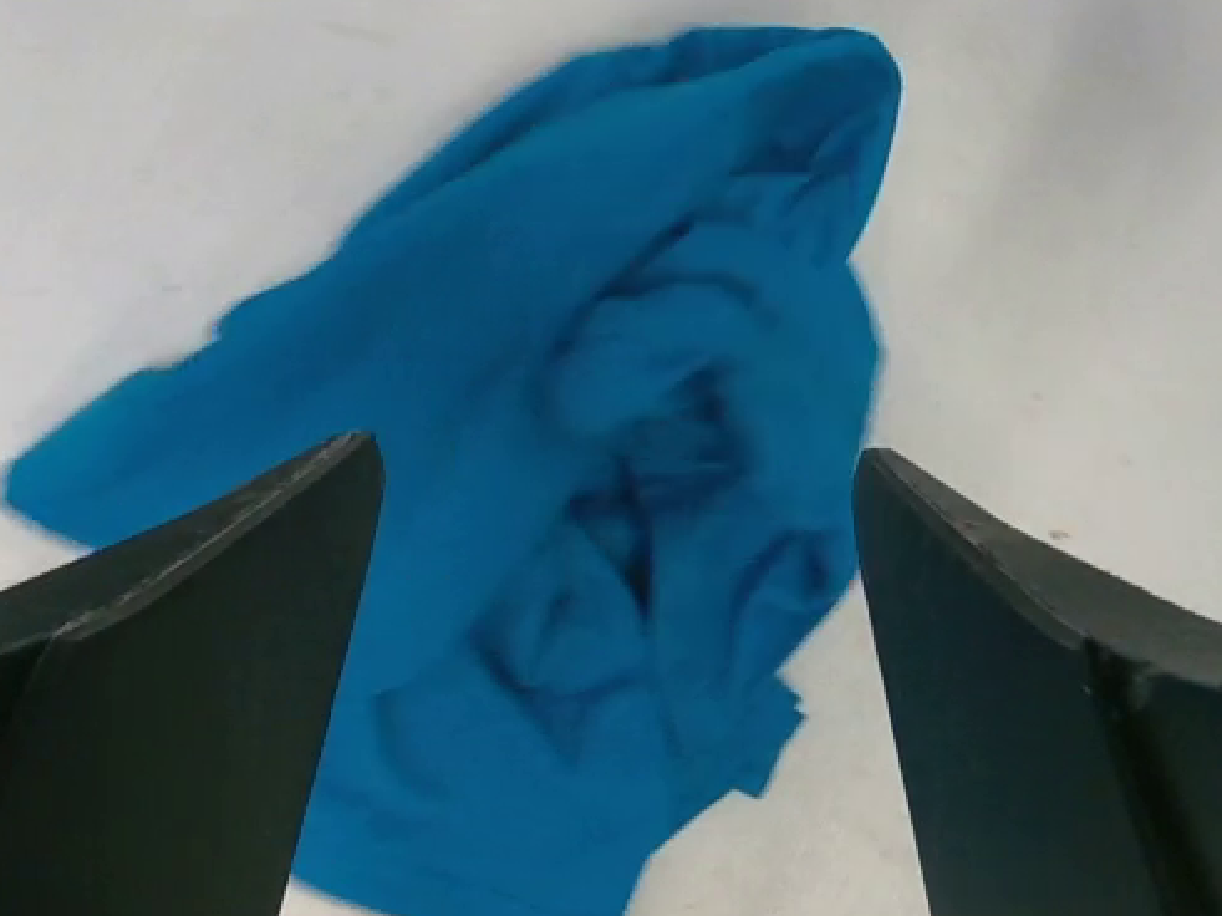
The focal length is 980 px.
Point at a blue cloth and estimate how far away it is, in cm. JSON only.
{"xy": [596, 334], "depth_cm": 33.3}
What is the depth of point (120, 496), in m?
0.309
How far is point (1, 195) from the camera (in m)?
0.313
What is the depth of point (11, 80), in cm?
31.3
